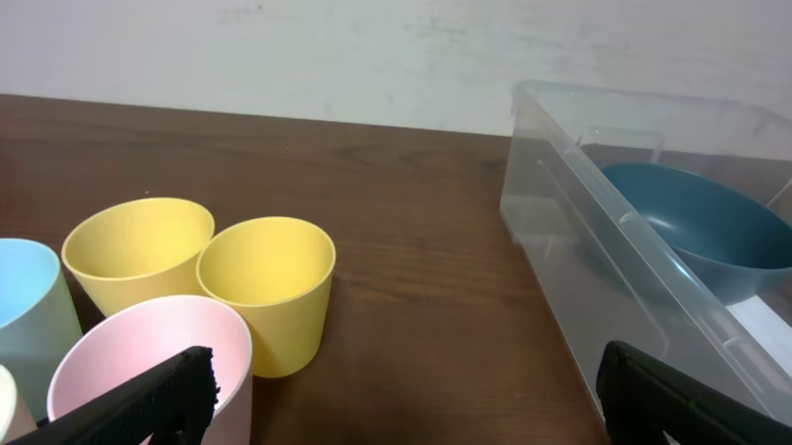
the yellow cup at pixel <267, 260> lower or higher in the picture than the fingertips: higher
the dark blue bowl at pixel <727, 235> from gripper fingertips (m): 0.426
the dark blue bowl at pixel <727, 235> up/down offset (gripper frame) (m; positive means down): 0.106
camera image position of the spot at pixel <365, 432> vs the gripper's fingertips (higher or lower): lower
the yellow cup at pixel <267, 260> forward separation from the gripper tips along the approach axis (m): 0.164
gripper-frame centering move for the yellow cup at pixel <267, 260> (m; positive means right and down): [-0.089, 0.071]
